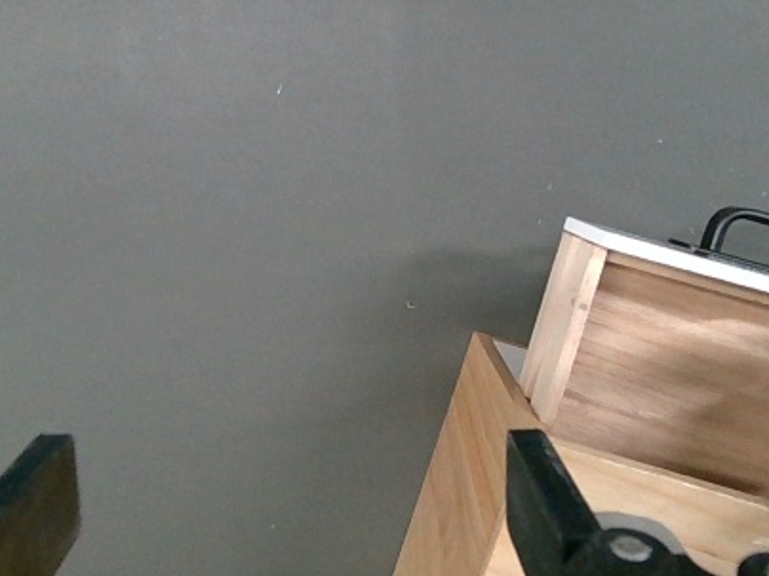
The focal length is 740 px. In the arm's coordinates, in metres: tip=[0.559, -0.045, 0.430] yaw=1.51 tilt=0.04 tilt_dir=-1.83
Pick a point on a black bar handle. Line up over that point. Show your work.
Black bar handle: pixel (722, 221)
Going straight down, the gripper lands at: (349, 235)
Offset right in the picture ≈ 0.230 m
Offset up in the picture ≈ 0.023 m
Picture right, in the arm's axes = (cos(yaw), sin(yaw)) = (cos(1.51), sin(1.51)) = (0.061, 0.998)
Picture up, in the arm's axes = (-sin(yaw), cos(yaw)) = (-0.998, 0.061)
Move = offset right · picture right + offset up · picture up = 0.230 · (0.061, 0.998) + 0.023 · (-0.998, 0.061) = (-0.009, 0.231) m
Goal = tip + move = (0.559, -0.045) + (-0.009, 0.231) = (0.550, 0.186) m
Distance to move = √((-0.009)² + 0.231²) = 0.231 m
Lined up before the move (within 0.02 m)? 0.231 ≥ 0.02, so no
